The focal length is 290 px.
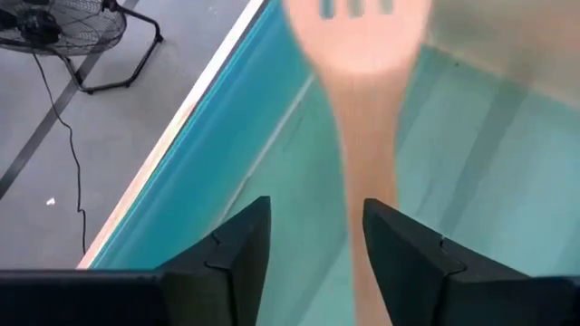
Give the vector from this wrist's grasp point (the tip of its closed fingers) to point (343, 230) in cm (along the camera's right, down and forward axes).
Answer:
(1.8, 1.6, 5.0)

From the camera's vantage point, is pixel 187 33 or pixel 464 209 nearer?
pixel 464 209

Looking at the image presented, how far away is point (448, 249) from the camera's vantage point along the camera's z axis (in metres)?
0.067

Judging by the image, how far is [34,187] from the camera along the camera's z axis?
1.209 m

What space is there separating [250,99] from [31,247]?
4.707 ft

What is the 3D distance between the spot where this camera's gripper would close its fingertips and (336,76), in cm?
5.5

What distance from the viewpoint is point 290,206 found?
0.549 ft

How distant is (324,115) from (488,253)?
0.111 metres

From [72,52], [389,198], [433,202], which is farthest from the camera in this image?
[72,52]

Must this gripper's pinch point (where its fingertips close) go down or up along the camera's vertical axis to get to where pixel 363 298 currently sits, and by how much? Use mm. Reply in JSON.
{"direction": "down", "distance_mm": 47}

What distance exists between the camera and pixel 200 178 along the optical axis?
171 millimetres

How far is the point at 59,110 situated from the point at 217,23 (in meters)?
0.797

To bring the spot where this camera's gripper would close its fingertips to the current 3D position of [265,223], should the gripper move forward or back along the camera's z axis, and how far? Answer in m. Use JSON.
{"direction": "back", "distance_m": 0.020}

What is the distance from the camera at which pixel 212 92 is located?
0.150 meters

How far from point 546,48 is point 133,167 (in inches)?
48.57

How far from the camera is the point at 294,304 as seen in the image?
0.156 metres

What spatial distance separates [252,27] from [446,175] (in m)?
0.128

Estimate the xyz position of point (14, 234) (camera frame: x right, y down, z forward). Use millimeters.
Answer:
(-1122, 277, 1174)

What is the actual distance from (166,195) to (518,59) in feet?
0.670

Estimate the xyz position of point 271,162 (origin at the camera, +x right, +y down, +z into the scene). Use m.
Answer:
(-0.012, -0.002, 0.174)

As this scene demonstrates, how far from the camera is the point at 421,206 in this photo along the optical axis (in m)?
0.154

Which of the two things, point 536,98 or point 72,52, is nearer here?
point 536,98

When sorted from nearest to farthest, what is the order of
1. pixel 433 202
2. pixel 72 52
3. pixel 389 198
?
pixel 389 198
pixel 433 202
pixel 72 52

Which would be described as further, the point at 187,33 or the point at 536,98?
the point at 187,33

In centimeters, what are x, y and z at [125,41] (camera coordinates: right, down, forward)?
(-74.0, -55.7, 129.4)

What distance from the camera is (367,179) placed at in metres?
0.126

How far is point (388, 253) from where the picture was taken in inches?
3.32
